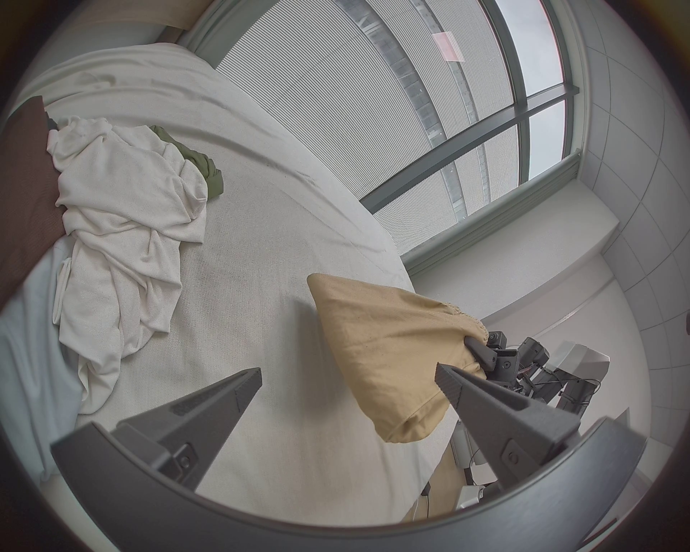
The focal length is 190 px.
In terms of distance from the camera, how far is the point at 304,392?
0.743 ft

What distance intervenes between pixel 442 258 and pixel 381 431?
209.6 centimetres

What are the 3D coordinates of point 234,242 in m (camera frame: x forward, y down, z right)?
(0.250, -0.051, -0.163)

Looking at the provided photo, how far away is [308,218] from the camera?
1.547ft

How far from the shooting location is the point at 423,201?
138.5cm

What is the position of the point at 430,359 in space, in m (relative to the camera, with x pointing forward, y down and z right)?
(0.171, 0.086, 0.088)

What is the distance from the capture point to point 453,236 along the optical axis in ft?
5.424

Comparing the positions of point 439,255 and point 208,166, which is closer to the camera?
point 208,166

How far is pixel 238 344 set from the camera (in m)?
0.190

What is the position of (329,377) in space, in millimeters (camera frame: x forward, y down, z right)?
(274, 162, -25)

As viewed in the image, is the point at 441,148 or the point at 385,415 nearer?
the point at 385,415

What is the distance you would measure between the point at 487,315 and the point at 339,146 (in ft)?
6.576

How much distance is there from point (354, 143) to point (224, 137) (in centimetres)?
94.3

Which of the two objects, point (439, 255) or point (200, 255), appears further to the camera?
point (439, 255)

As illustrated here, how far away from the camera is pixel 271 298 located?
0.263 metres

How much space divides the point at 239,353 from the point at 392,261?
101.4 cm

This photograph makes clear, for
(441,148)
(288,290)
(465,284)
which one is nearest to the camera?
(288,290)

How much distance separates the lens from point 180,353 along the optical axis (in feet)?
0.441

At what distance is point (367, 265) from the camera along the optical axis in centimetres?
67.1

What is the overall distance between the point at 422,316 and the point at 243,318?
222 mm

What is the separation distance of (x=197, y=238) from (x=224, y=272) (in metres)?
0.055

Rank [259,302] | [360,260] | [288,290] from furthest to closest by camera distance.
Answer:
[360,260] → [288,290] → [259,302]

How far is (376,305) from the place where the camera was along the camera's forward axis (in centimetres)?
21.5
